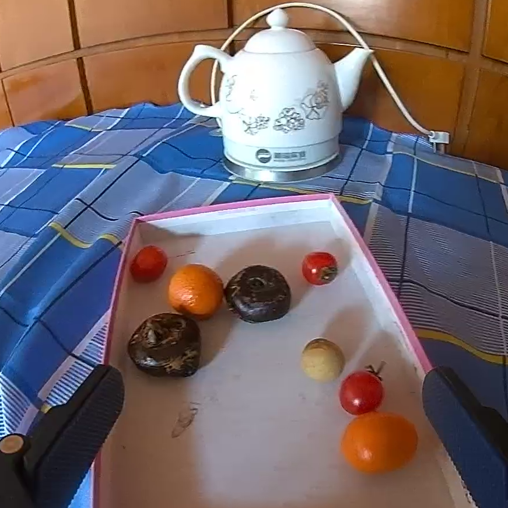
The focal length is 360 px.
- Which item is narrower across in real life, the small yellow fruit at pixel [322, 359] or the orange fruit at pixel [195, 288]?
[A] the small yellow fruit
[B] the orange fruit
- A
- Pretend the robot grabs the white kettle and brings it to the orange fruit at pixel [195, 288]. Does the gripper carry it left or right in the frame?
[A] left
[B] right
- A
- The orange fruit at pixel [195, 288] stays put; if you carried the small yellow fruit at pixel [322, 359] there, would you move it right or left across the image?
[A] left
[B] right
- A
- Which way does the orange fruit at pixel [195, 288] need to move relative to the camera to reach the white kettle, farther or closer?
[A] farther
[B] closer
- A
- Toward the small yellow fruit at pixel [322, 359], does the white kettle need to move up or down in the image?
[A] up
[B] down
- B
